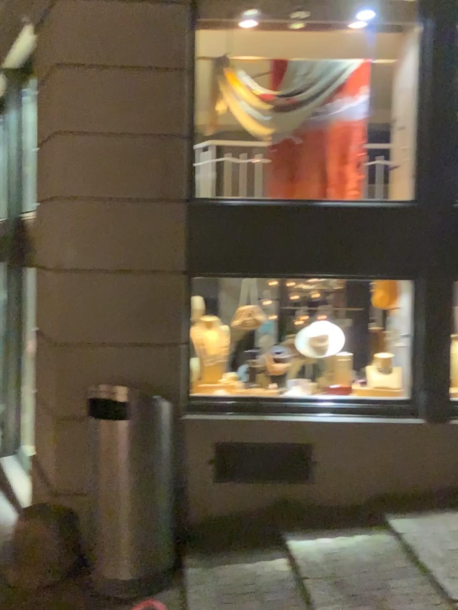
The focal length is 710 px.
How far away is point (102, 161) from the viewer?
173 inches

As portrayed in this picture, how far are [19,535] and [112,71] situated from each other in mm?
2958

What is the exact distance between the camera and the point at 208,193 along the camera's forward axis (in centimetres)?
467

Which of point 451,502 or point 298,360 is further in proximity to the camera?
point 298,360

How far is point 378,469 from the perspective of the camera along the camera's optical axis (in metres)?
4.73

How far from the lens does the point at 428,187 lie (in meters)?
4.67

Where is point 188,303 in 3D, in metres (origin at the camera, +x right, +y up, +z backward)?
(-0.27, 0.01, -4.70)

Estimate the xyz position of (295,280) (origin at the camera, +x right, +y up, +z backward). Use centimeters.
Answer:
(44, 17, -474)

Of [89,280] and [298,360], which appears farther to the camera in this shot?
[298,360]

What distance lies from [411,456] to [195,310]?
5.59 ft

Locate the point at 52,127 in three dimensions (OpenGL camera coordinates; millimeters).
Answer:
(-1115, 1122, -4370)

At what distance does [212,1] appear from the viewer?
4.51m

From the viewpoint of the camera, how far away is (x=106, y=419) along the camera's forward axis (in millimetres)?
4018

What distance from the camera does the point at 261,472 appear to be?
4.68 m

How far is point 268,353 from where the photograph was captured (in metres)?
4.98

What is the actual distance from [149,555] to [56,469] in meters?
0.97

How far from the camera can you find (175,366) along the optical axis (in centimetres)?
457

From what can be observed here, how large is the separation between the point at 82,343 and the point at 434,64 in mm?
2918

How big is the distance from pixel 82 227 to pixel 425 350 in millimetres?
2387

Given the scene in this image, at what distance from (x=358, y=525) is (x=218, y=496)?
89cm
